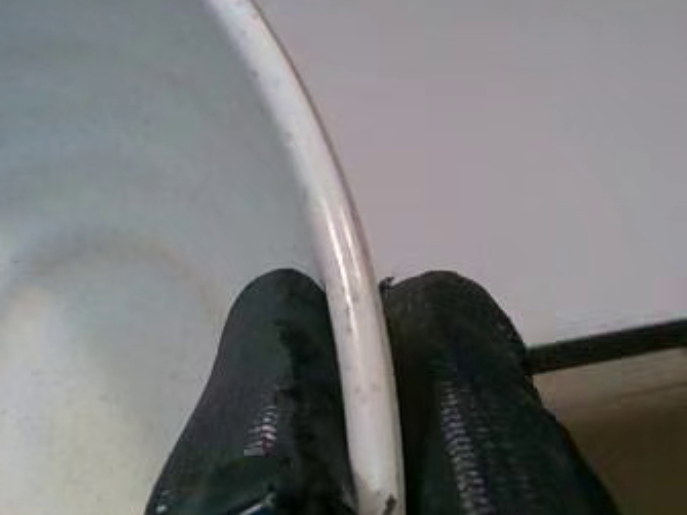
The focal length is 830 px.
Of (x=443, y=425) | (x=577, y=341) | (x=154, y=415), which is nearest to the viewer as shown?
(x=443, y=425)

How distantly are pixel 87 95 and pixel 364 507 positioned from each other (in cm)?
8.1

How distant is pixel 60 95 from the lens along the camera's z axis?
0.123 meters

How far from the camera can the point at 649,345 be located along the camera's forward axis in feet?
1.035

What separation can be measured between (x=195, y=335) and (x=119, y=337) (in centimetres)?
1.6

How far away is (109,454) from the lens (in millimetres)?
126

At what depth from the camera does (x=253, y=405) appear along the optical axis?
0.223 feet

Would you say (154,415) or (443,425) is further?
(154,415)

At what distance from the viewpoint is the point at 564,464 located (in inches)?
2.47

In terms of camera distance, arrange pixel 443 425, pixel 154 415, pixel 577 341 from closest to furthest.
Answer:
1. pixel 443 425
2. pixel 154 415
3. pixel 577 341

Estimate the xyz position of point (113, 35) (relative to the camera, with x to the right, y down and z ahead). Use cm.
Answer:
(-3.0, -2.9, 10.8)

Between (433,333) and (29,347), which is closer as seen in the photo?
(433,333)

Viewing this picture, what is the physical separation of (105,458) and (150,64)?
6.0cm

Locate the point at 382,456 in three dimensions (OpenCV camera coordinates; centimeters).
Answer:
(0.3, 1.5, 6.5)

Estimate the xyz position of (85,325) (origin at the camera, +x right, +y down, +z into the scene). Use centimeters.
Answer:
(-4.1, 1.1, 13.0)

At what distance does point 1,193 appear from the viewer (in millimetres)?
136

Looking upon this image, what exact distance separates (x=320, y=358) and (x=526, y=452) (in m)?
0.020

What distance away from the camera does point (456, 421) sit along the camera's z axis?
6.5cm

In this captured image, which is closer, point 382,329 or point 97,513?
point 382,329

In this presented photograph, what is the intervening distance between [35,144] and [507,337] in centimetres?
8.8

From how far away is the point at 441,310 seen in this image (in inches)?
2.94

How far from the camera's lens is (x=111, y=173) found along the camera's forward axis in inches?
4.87

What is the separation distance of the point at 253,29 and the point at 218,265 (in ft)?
0.147
